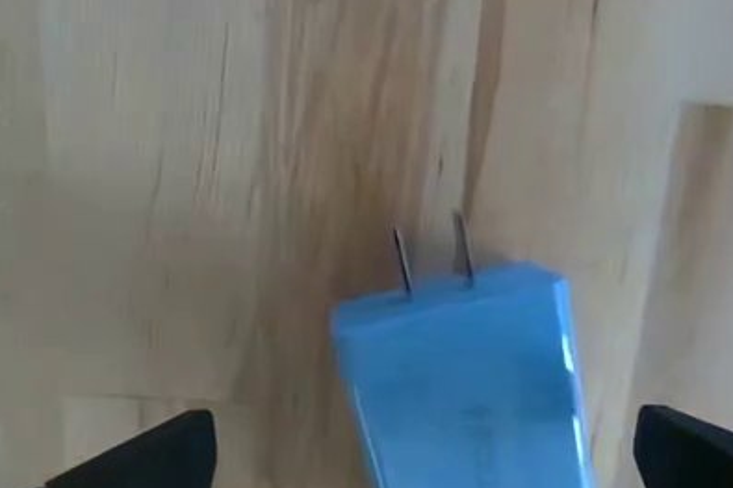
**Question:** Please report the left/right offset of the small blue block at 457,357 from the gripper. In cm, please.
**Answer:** 0.3cm to the right.

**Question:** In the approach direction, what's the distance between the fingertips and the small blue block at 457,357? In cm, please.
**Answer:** 0.5cm.

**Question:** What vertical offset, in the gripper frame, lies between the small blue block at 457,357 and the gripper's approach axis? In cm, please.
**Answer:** 1.2cm up.

